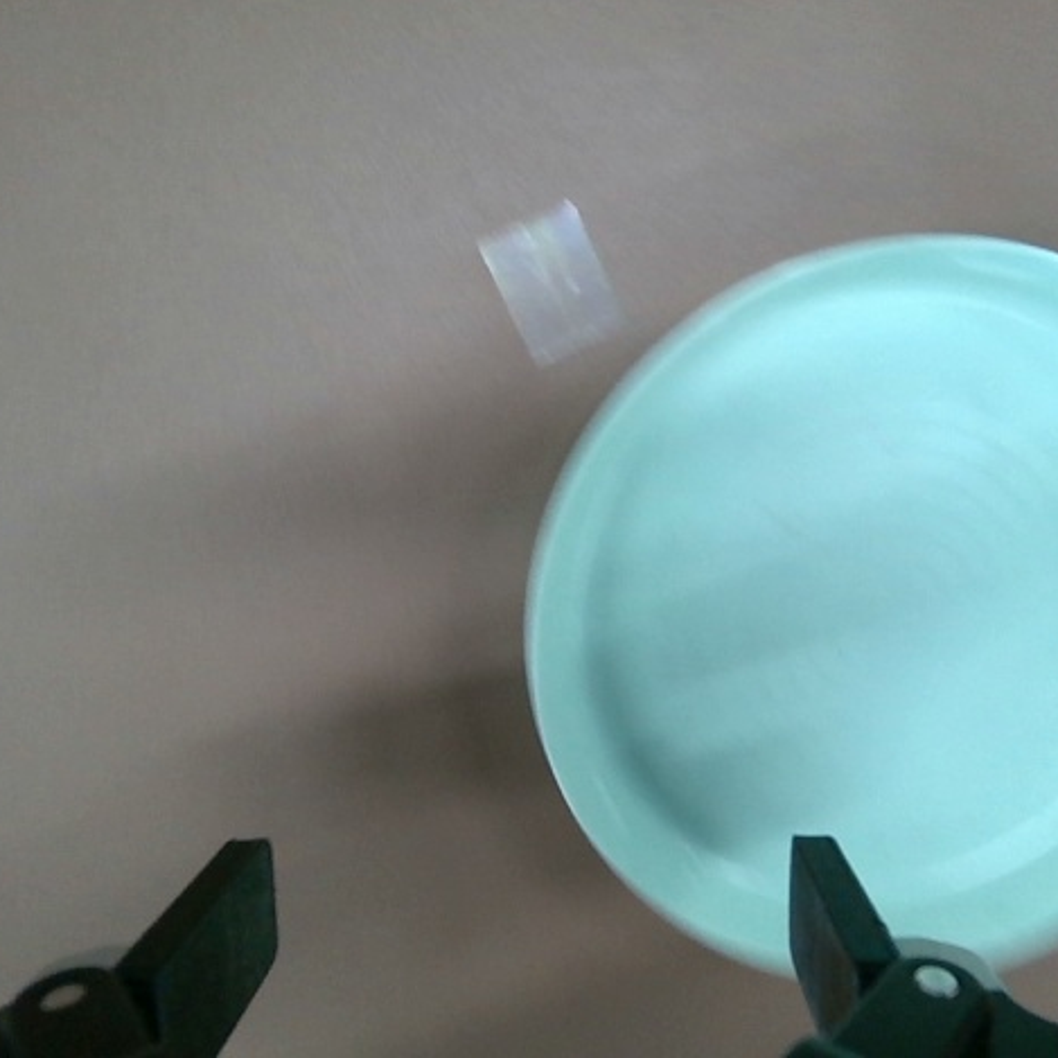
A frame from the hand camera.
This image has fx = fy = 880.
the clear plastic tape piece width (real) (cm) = 2.4
